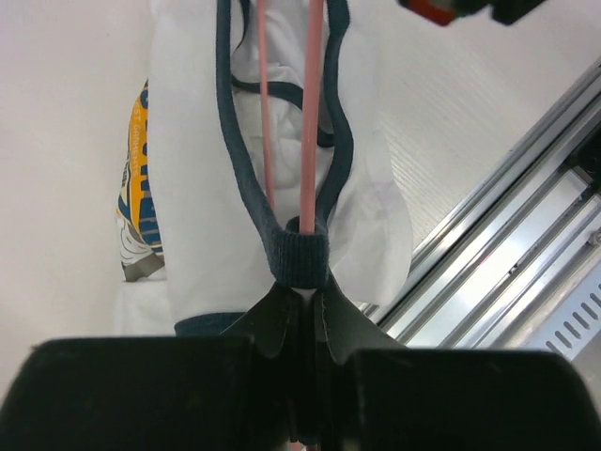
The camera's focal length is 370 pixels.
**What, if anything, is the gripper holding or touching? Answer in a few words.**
White fabric with dark navy trim

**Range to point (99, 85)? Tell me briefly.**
Around 306 mm.

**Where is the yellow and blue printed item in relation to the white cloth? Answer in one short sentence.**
It is to the left of the white cloth, partly hidden beneath it.

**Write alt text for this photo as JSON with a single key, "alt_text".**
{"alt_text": "Close view from a black gripper of a white garment with navy edging and pink rods, over a pale surface beside silver metal rails."}

